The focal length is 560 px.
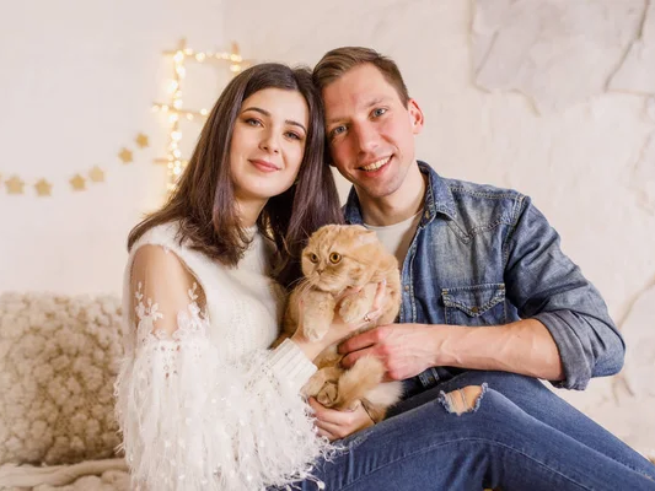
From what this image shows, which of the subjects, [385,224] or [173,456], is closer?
[173,456]

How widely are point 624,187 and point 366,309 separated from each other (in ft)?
5.14

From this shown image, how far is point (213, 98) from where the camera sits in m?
3.56

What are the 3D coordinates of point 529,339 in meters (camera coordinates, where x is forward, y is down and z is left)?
(1.35, 0.23, -0.48)

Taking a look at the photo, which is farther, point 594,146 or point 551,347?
point 594,146

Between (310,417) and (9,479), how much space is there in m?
0.91

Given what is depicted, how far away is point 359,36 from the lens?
3006 mm

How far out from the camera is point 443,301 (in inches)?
60.9

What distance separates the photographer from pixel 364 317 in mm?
1313

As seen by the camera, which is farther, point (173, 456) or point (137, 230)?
point (137, 230)

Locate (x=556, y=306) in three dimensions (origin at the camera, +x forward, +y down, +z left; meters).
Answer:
(1.42, 0.15, -0.58)

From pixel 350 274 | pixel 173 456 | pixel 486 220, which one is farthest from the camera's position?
pixel 486 220

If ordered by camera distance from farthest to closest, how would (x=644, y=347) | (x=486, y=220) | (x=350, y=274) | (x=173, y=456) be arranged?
(x=644, y=347) → (x=486, y=220) → (x=350, y=274) → (x=173, y=456)

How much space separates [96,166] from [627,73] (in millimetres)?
2504

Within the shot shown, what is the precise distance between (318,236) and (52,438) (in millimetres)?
1044

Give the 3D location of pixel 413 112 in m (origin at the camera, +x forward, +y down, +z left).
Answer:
(1.78, -0.42, -0.27)

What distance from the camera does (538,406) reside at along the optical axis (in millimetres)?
1377

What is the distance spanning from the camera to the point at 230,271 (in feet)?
4.72

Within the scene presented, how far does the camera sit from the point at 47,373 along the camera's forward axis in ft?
5.57

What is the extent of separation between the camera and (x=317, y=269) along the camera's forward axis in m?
1.29

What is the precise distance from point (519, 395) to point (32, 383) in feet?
4.51

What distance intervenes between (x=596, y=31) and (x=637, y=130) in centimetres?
44

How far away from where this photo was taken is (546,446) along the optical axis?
3.59 feet
